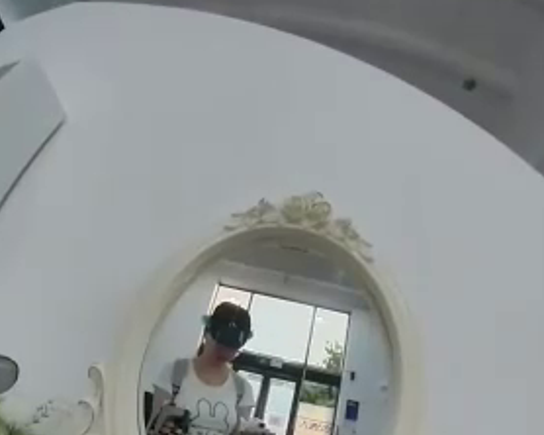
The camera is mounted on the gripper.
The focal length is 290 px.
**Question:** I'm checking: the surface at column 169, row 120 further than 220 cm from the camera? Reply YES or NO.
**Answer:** NO

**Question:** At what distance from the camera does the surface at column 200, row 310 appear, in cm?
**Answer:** The depth is 53.9 cm.

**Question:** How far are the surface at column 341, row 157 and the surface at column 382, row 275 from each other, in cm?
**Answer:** Roughly 37.4 cm.

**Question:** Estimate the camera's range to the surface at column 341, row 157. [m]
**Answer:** The depth is 0.815 m.

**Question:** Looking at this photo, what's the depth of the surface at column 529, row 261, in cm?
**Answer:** Close to 65.4 cm.

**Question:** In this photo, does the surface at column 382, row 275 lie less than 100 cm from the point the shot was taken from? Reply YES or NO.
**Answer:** YES

